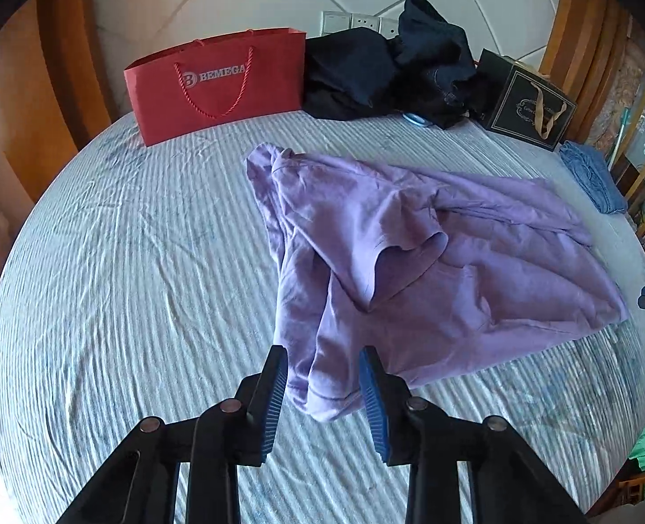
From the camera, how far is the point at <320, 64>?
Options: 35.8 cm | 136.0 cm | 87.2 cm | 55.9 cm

35.8 cm

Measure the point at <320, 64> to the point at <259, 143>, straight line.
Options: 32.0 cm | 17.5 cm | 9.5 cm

17.5 cm

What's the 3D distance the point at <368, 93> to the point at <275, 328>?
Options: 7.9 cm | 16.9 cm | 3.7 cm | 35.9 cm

35.9 cm

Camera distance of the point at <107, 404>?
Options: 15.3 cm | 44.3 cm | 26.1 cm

15.3 cm

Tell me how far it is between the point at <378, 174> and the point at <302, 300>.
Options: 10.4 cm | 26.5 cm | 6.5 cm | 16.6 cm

16.6 cm

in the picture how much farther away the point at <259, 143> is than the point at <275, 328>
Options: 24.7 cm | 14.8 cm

14.8 cm

